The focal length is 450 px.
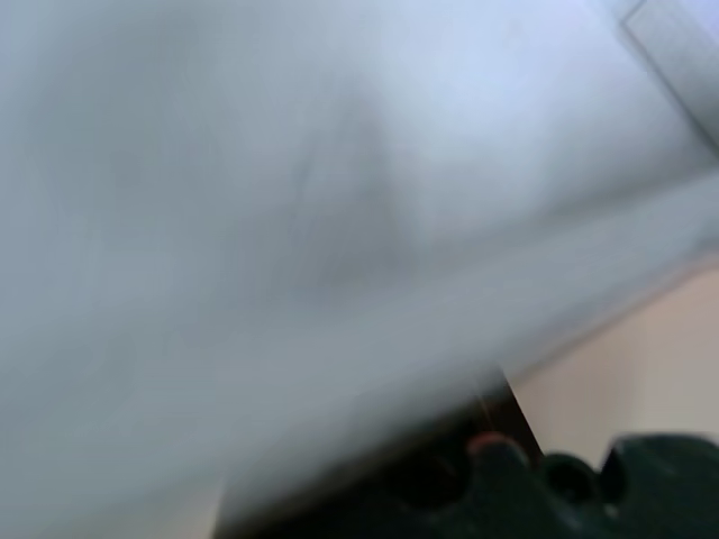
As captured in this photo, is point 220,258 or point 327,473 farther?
point 220,258

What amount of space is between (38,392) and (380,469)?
0.13 meters

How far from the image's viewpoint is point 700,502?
0.05m

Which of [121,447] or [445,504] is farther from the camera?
[121,447]

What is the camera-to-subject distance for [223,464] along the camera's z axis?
12.5cm

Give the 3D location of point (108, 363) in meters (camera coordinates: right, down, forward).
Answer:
(-0.078, 0.030, 0.139)

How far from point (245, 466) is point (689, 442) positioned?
0.10 metres

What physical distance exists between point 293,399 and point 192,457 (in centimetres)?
3.4

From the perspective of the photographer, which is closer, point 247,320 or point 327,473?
point 327,473

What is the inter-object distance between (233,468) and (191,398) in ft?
0.09

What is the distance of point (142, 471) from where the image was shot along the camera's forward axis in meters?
0.13

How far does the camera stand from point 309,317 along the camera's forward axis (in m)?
0.14

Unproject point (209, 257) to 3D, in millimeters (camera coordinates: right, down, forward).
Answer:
(-47, -4, 143)

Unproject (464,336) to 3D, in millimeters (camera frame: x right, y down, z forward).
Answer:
(33, 21, 136)

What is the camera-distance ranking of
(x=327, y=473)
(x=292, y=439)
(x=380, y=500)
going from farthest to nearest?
(x=292, y=439)
(x=327, y=473)
(x=380, y=500)

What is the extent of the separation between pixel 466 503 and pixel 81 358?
0.13m

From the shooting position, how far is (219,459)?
12.6cm

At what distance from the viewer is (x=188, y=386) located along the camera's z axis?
5.46 inches

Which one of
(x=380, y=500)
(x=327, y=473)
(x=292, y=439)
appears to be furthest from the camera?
(x=292, y=439)

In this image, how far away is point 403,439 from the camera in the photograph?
2.89 inches

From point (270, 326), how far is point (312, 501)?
3.54 inches

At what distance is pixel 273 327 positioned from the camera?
140 mm

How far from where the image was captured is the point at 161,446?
0.13 m
